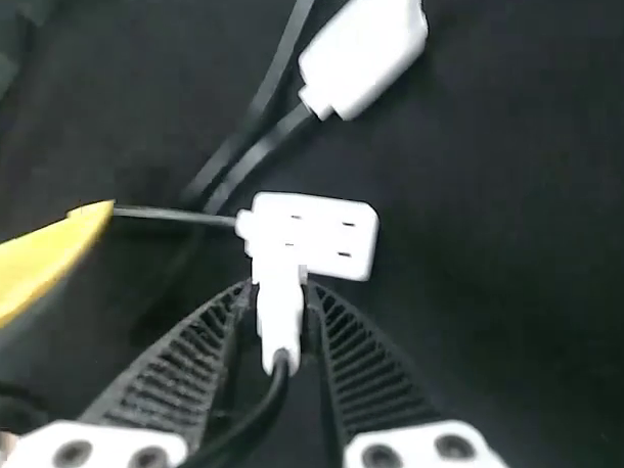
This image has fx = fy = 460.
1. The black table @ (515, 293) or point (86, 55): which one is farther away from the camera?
I think point (86, 55).
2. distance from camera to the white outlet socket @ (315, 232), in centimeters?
I'd say 18.9 centimeters.
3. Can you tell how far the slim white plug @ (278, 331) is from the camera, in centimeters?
Looks like 12.0 centimeters.
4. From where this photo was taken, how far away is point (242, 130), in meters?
Roughly 0.210 meters from the viewpoint.
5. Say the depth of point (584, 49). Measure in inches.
The depth is 7.4 inches.
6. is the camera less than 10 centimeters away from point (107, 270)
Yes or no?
No.
